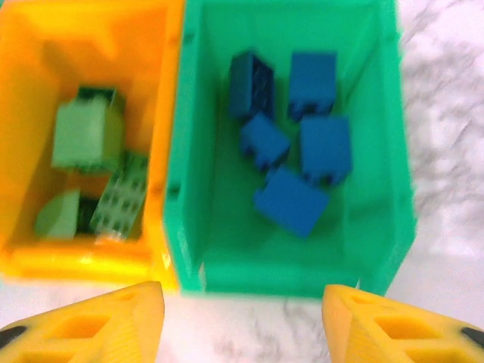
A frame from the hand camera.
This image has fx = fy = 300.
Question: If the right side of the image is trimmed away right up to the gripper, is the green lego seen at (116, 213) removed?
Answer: no

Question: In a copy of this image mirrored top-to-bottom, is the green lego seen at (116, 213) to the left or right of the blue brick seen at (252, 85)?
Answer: left

